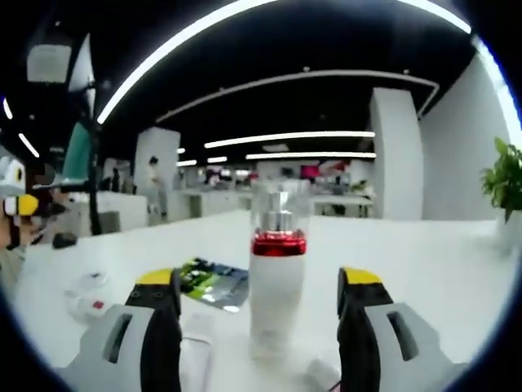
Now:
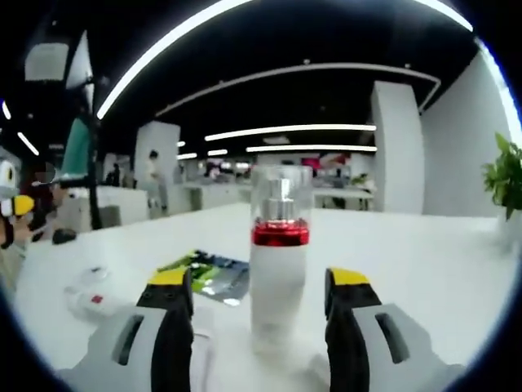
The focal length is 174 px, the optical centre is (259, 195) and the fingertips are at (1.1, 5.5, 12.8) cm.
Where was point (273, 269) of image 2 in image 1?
[272, 277]
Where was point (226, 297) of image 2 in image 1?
[226, 304]
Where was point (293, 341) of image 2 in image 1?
[291, 347]
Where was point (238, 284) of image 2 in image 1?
[237, 292]
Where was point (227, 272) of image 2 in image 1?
[226, 279]
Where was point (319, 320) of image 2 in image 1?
[318, 326]
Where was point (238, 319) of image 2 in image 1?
[237, 326]
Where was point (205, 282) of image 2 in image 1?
[205, 289]
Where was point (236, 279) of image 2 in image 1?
[235, 287]
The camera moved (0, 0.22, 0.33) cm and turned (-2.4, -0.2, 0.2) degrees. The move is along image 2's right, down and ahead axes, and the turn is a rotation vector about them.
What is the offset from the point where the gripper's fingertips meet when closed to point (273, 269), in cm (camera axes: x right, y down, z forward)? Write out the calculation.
Match in image 1: (272, 277)
Lens distortion: small
Corrected for the turn = (272, 277) rotated by (2.4, 0.2, -0.2) degrees = (273, 268)
Disparity in y = 268 − 269 = -1 px, too small to triangulate
Depth ≈ 11.7 cm
Right of the camera ≈ 1.0 cm
Down from the camera ≈ 5.4 cm
From the fingertips = (right, down, depth) − fingertips = (1.0, 5.4, 11.7) − (1.1, 5.5, 12.8) = (-0.1, -0.1, -1.1) cm
Would closing now pinch that exact spot? yes
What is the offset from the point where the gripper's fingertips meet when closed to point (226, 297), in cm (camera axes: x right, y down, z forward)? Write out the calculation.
Match in image 1: (226, 304)
Lens distortion: too large to triangulate
Depth ≈ 22.1 cm
Right of the camera ≈ -4.9 cm
Down from the camera ≈ 15.2 cm
From the fingertips = (right, down, depth) − fingertips = (-4.9, 15.2, 22.1) − (1.1, 5.5, 12.8) = (-6.0, 9.7, 9.3) cm
Would closing now pinch that exact spot? no
